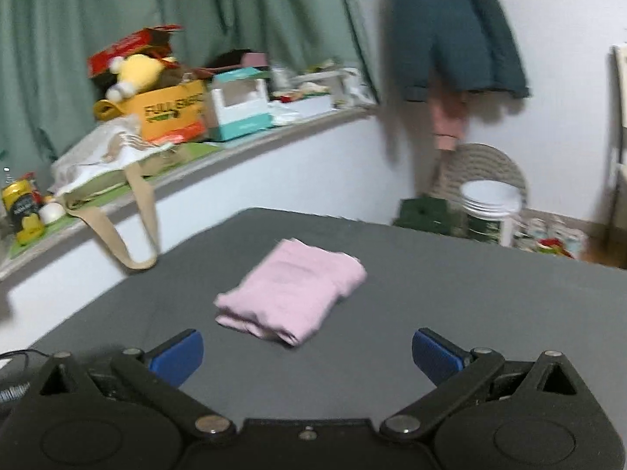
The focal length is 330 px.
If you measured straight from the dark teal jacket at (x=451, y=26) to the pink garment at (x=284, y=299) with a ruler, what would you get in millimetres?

The dark teal jacket at (x=451, y=26) and the pink garment at (x=284, y=299) are 1068 mm apart.

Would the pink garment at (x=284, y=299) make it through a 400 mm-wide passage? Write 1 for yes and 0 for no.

1

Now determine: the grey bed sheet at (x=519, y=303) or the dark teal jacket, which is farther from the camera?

Ranking the grey bed sheet and the dark teal jacket by depth, the farther comes out as the dark teal jacket.

